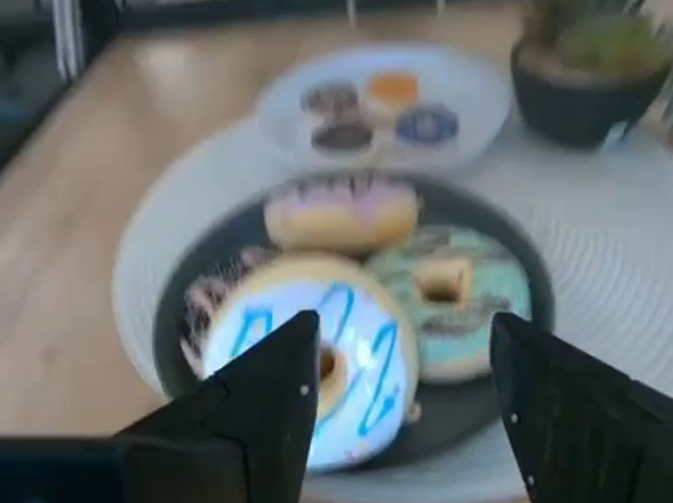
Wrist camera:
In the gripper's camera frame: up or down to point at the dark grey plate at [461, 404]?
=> down
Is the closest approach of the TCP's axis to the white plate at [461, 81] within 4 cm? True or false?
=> false
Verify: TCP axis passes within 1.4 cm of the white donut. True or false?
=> false
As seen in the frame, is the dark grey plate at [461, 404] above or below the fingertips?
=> below
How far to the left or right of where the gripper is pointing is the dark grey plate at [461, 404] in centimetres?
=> 3.1 cm to the right
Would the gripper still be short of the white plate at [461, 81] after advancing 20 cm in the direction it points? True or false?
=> true
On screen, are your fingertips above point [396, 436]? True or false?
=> true
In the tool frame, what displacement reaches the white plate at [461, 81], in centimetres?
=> 7.2 cm to the right, 4.5 cm up and 34.6 cm forward
